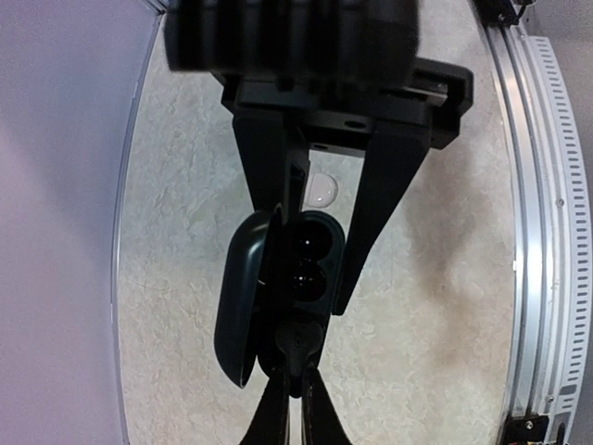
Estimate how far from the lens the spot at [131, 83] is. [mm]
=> 649 mm
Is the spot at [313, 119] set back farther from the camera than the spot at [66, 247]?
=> no
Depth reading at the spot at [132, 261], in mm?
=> 571 mm
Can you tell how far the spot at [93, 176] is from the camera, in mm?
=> 568 mm
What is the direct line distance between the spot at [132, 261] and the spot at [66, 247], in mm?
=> 140 mm
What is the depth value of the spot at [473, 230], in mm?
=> 370 mm
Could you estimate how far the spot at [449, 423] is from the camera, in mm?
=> 338 mm
